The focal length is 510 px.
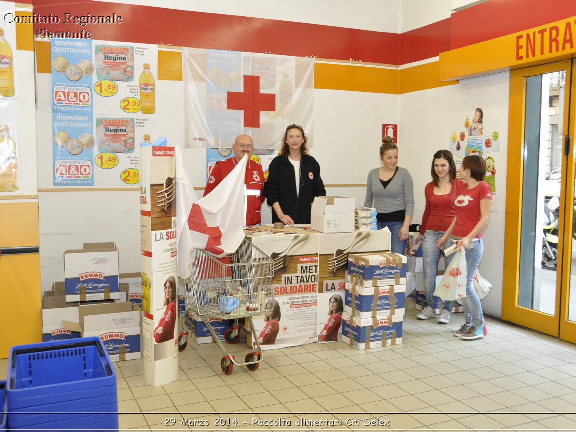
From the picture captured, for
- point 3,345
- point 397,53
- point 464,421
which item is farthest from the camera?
point 397,53

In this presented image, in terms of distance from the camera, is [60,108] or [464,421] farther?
[60,108]

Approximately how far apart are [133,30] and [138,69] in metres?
0.34

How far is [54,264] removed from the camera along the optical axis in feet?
14.5

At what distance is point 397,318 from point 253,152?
88.2 inches

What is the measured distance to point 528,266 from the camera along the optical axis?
172 inches

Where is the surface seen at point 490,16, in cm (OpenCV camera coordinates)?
(177, -174, 445)

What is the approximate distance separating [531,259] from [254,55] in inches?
125

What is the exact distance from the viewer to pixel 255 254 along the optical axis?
139 inches

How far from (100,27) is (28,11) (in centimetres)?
102

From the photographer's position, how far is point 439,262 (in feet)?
17.1

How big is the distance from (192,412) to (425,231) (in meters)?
2.66

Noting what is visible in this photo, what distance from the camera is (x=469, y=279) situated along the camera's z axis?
4.02 meters

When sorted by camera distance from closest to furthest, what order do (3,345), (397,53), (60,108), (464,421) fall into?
(464,421), (3,345), (60,108), (397,53)

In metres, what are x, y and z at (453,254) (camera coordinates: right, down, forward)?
(1.38, 0.32, 4.24)

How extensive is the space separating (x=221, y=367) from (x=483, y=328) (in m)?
2.14

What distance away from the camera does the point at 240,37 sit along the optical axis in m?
4.96

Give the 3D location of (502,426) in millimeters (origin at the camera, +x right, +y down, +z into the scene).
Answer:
(1102, 1086, 2630)

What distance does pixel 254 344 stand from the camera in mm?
3701

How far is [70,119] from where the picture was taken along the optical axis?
4.35m

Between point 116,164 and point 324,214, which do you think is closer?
point 324,214

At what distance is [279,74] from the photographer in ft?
16.9

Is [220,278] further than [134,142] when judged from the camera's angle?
No
